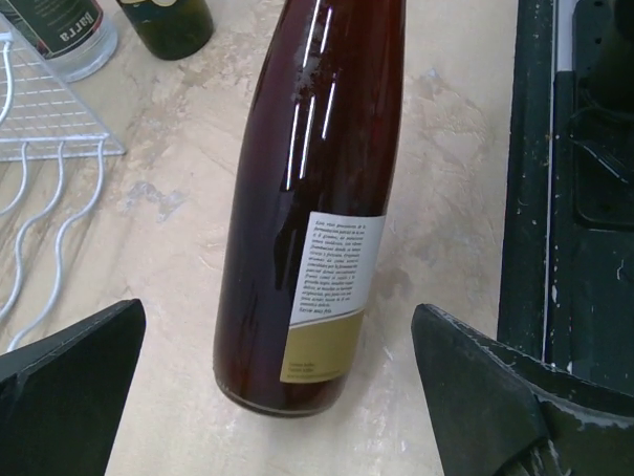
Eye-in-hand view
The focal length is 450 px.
In the real scene, point (114, 40) and point (419, 168) are separated by 36.1cm, point to point.
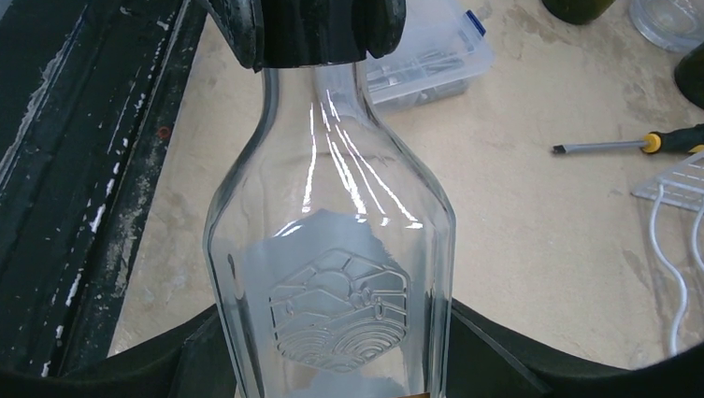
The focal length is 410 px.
In the real scene, point (54, 57) and point (61, 74) are separated by 1.5cm, point to point.
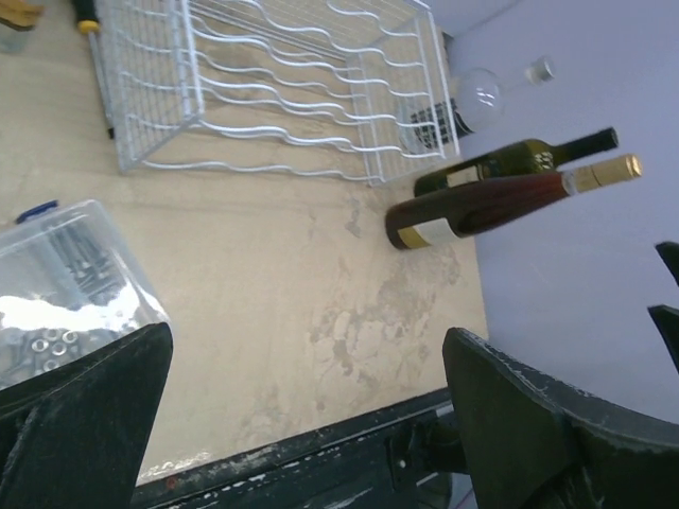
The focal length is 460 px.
In the real scene, point (588, 42) and point (572, 329) are separated by 51.3cm, point to point.
